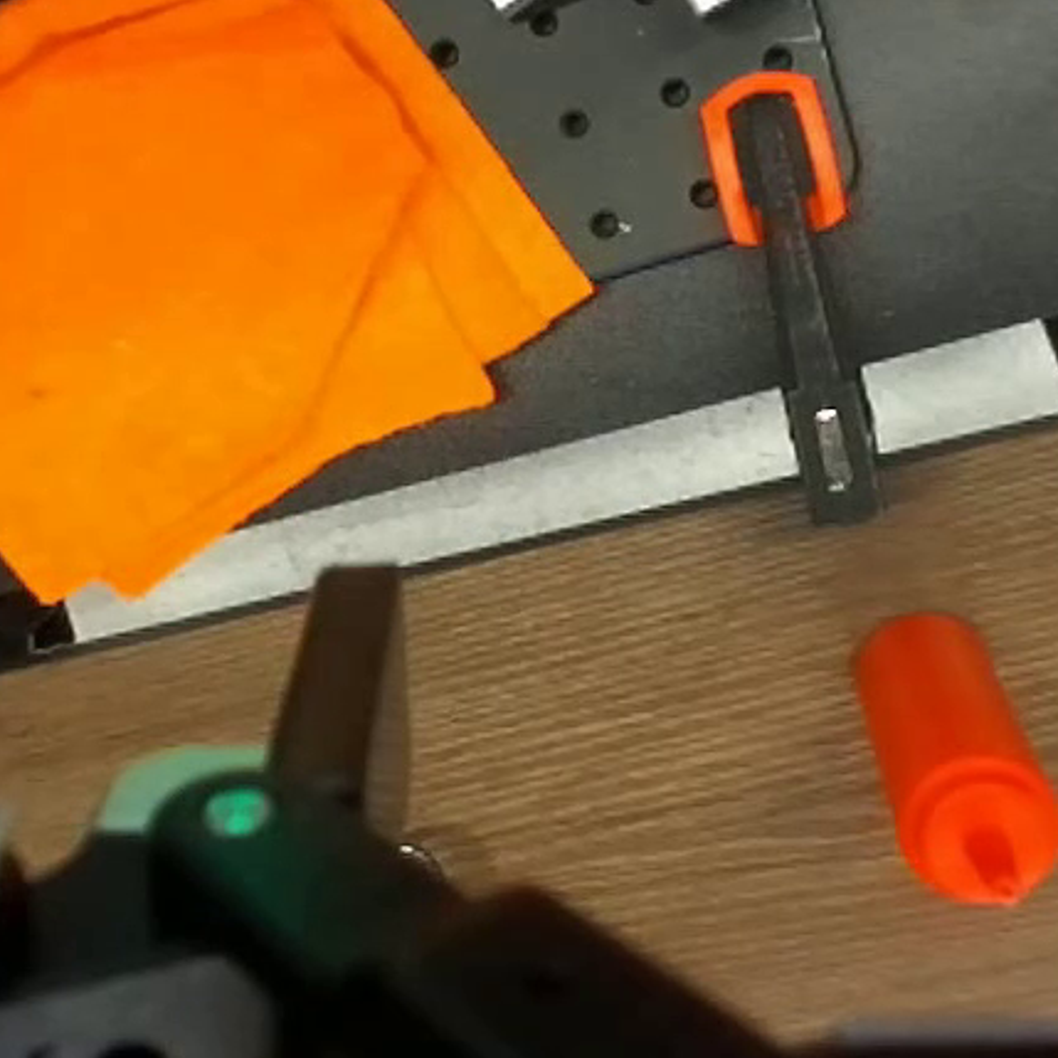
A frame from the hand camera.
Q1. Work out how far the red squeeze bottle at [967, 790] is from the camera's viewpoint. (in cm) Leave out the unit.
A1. 38.1

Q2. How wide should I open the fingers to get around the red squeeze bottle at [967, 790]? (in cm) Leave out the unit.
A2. 3.3

